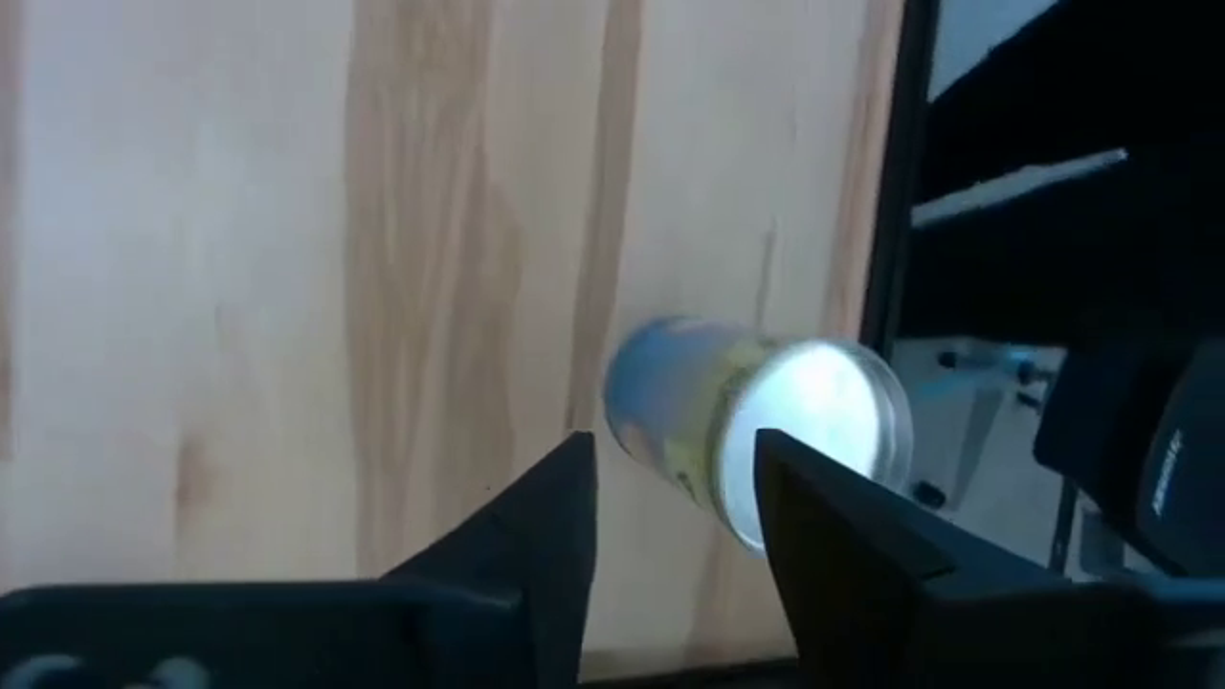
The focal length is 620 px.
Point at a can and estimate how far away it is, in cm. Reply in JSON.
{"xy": [709, 381], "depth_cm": 19.1}
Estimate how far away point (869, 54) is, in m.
0.282
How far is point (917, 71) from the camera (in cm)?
29.2
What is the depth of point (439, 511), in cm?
24.2
